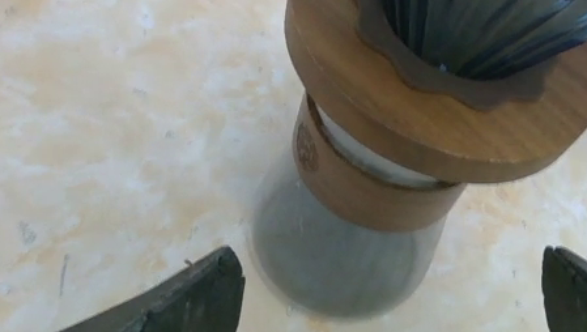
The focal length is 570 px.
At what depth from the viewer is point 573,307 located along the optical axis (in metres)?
0.11

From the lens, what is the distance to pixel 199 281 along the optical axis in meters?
0.12

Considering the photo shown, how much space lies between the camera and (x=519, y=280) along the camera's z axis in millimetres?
284

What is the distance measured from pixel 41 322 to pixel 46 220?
0.05 metres

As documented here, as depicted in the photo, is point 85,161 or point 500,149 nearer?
point 500,149

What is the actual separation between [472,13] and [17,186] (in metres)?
0.22

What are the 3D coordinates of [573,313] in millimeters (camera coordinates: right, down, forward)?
(60, 32, 113)

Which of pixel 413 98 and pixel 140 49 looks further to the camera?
pixel 140 49

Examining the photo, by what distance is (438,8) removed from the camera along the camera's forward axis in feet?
0.43

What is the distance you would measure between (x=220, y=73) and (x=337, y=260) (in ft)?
0.42

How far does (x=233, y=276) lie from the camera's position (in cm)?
14.3

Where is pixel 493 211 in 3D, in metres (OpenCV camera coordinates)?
(0.113, 0.025, 0.307)

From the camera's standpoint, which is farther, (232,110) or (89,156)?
(232,110)

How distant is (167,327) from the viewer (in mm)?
103

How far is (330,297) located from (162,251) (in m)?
0.08

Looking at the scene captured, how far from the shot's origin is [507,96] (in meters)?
0.15

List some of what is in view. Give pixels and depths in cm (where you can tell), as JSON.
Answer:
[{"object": "round wooden collar", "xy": [415, 109], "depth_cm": 14.4}, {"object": "glass carafe", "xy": [331, 252]}]

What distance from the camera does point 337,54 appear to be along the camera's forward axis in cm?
15.0
